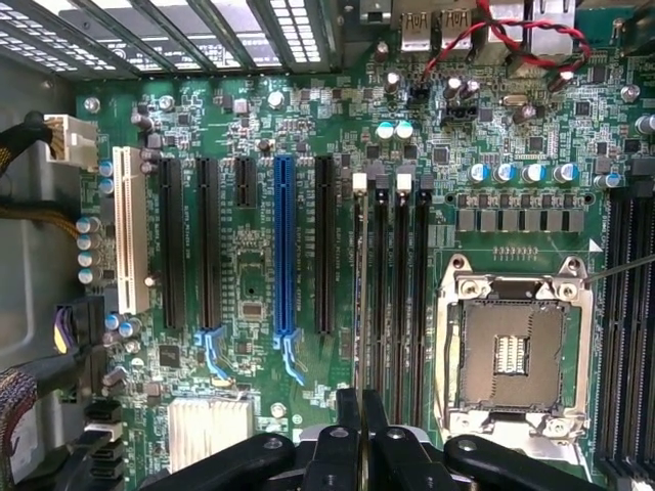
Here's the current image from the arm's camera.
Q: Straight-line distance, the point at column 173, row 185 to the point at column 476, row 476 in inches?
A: 7.3 in
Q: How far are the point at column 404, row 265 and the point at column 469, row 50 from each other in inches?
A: 4.1 in
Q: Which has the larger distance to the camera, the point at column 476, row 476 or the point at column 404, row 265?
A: the point at column 404, row 265
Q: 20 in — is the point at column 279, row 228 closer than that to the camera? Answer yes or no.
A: yes
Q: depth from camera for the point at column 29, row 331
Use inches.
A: 7.8 in
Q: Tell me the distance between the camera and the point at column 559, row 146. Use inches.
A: 7.7 in
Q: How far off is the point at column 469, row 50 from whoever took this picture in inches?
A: 7.2 in
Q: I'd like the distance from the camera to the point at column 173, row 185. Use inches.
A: 8.2 in
